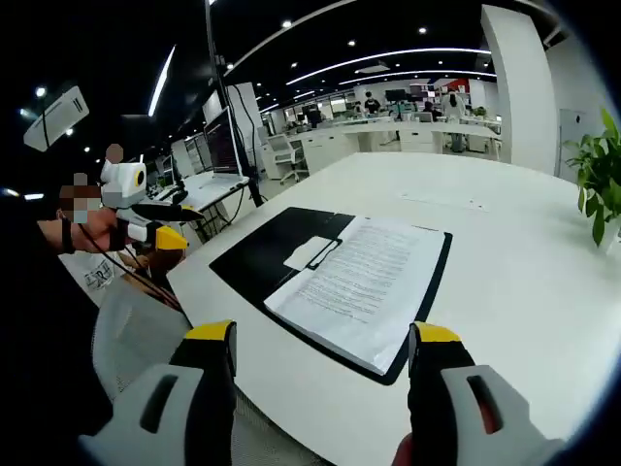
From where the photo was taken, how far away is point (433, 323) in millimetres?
227

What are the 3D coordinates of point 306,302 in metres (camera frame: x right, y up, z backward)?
(-0.019, -0.099, -0.304)

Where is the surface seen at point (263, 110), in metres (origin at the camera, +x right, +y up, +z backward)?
(-1.550, 3.589, -4.826)

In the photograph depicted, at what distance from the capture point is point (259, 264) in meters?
0.435

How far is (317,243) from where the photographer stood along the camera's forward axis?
449 mm

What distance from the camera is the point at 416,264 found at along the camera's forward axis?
1.038 feet

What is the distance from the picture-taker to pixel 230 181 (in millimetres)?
637

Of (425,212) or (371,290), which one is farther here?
(425,212)

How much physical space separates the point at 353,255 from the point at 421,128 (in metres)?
2.284

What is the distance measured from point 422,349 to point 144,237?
0.316m

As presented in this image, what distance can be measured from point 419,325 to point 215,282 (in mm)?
422

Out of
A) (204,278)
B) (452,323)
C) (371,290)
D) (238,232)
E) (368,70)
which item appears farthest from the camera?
(368,70)

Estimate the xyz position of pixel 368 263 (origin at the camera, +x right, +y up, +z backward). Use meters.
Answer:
(0.086, -0.045, -0.348)

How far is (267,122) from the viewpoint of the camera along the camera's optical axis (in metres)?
4.858

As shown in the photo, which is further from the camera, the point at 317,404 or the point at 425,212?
the point at 425,212

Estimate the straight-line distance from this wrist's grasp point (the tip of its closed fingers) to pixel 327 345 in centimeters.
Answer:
13.8

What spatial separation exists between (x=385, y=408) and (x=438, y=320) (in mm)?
136

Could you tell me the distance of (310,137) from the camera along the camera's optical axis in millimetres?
2733

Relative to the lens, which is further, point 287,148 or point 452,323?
point 287,148

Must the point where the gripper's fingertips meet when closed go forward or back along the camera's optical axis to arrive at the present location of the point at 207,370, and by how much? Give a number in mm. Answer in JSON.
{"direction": "back", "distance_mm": 45}

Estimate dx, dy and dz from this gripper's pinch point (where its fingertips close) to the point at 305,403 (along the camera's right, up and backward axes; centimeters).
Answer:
(-2.0, -13.1, -5.5)

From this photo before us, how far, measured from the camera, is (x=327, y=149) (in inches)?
105.42

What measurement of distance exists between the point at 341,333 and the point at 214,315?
0.241m

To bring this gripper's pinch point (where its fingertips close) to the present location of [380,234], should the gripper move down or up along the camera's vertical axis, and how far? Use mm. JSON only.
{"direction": "up", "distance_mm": 68}

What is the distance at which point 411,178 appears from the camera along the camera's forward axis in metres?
0.657

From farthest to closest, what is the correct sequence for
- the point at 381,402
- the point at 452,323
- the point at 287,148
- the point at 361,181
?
the point at 287,148 → the point at 361,181 → the point at 452,323 → the point at 381,402

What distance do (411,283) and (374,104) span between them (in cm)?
582.5
